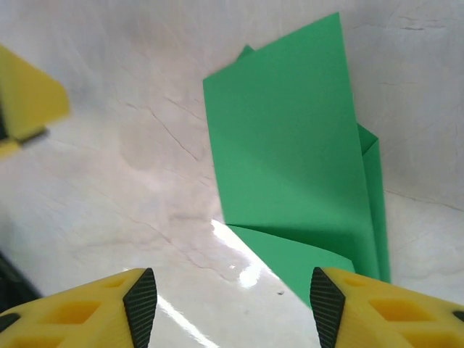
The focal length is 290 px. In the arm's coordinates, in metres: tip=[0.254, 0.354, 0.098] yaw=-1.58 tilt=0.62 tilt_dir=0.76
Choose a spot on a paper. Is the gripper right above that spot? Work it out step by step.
Paper: pixel (289, 144)
Spot straight below the gripper: (294, 232)
Error right in the picture ≈ -0.001 m
Error up in the picture ≈ 0.050 m
Picture right, in the arm's axes = (cos(yaw), sin(yaw)) = (cos(-1.58), sin(-1.58)) = (-0.009, -1.000)
Picture up, in the arm's axes = (-sin(yaw), cos(yaw)) = (1.000, -0.009)
Move = error right · picture right + error up · picture up = -0.001 · (-0.009, -1.000) + 0.050 · (1.000, -0.009) = (0.050, 0.001) m
New position = tip + move = (0.254, 0.354) + (0.050, 0.001) = (0.304, 0.355) m
Distance to move = √(0.050² + 0.001²) = 0.050 m
Lined up (within 0.02 m)? 0.050 ≥ 0.02, so no
